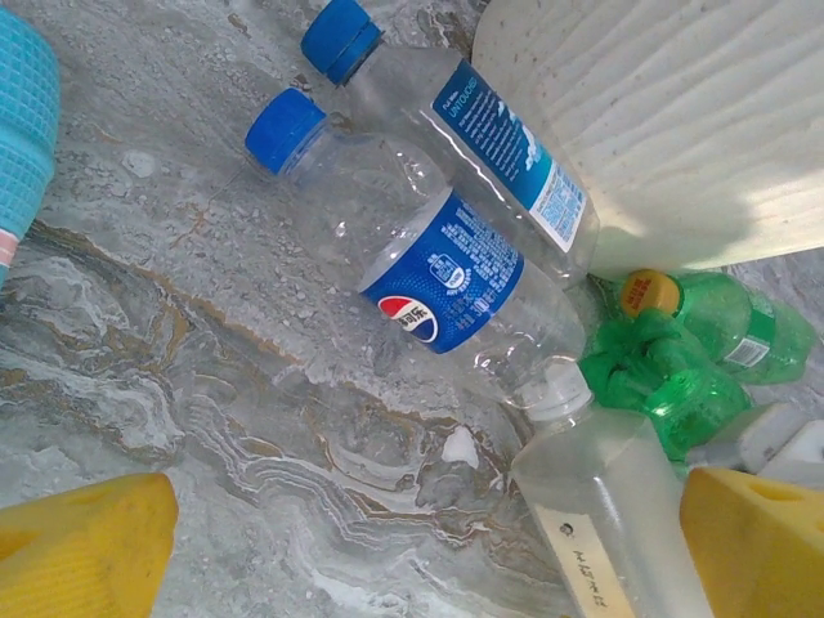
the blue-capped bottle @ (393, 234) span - 16cm
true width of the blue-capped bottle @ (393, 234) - 5cm
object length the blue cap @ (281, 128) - 3cm
